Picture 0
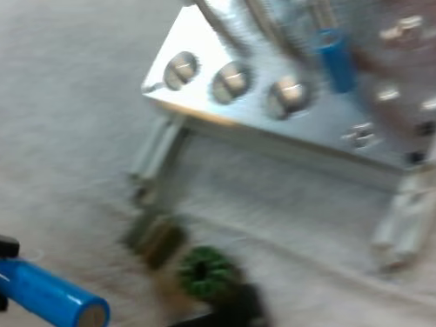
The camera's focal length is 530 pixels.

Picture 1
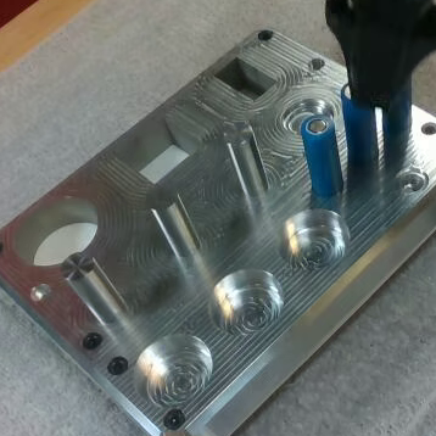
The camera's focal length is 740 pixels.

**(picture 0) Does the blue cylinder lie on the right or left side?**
right

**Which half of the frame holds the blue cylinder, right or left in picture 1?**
right

